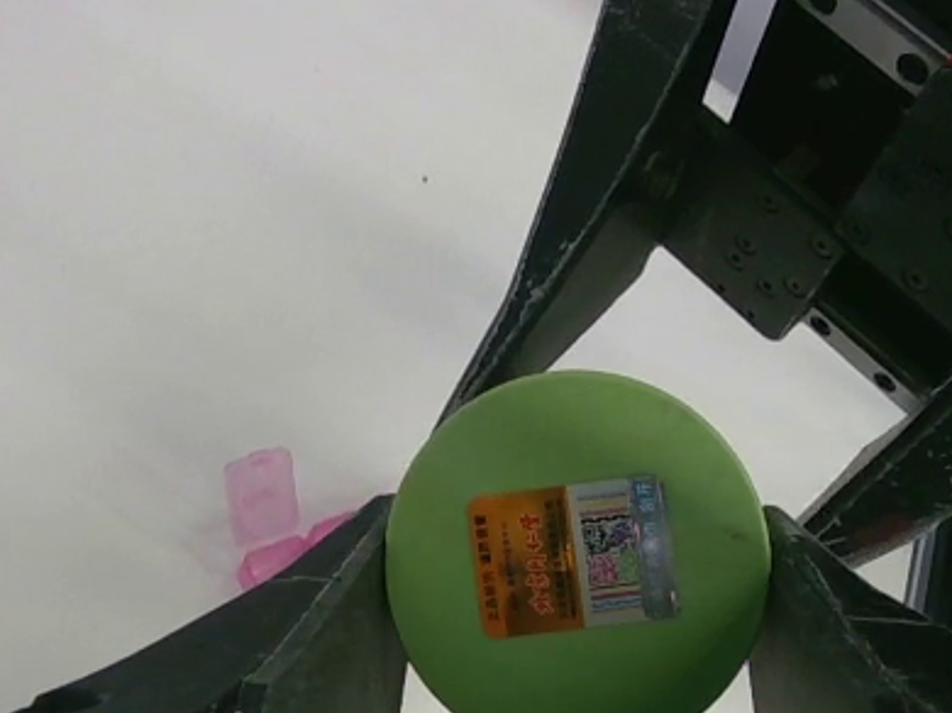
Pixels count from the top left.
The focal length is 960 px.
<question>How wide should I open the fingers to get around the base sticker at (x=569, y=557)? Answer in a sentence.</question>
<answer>The physical width of the base sticker at (x=569, y=557) comes out to 2.5 centimetres.</answer>
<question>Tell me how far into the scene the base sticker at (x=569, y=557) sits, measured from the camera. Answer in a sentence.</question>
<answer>Looking through the camera, the base sticker at (x=569, y=557) is about 12.1 centimetres away.</answer>
